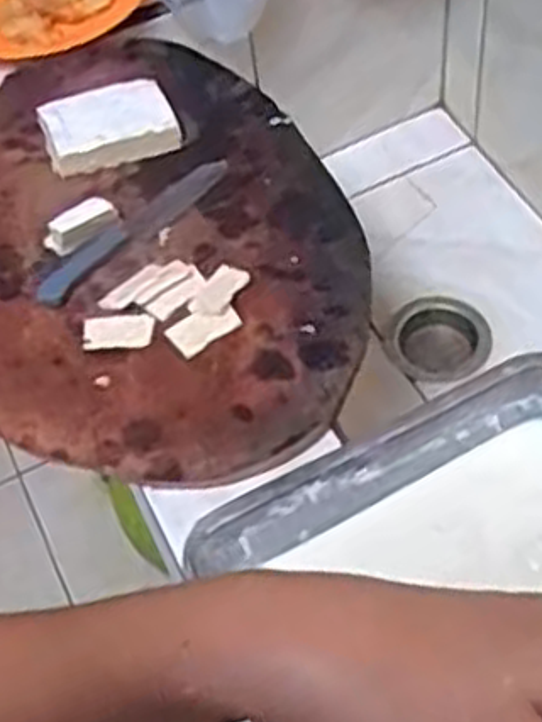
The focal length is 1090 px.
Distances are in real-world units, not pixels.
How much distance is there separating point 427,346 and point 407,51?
1.093 feet

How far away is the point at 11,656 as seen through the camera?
0.324 m

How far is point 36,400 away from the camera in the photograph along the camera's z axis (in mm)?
730

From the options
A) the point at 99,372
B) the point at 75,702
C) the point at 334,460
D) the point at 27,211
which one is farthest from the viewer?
the point at 27,211

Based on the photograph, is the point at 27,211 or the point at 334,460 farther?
the point at 27,211

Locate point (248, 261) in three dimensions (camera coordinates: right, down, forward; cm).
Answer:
(-1.6, -7.2, 78.6)

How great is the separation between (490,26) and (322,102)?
0.661 ft

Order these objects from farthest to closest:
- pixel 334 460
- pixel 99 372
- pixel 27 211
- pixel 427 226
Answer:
pixel 427 226
pixel 27 211
pixel 99 372
pixel 334 460

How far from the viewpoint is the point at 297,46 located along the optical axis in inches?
44.35

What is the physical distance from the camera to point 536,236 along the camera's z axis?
3.780 feet

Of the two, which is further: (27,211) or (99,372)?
(27,211)

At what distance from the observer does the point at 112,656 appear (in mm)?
292

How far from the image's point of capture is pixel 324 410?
2.304ft

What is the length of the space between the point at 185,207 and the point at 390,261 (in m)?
0.381

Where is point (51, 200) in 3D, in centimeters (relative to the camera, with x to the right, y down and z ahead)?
(-16.5, -12.1, 82.4)

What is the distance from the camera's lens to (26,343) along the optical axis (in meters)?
0.753

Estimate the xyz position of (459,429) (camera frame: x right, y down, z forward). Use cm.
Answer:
(12.1, 4.3, 69.3)

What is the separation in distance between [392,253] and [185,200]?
0.386m

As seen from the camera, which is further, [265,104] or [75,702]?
[265,104]

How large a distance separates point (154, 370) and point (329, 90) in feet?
1.871

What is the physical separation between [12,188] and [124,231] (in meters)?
0.105

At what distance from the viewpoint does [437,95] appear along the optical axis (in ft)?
4.091

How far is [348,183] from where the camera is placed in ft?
4.276
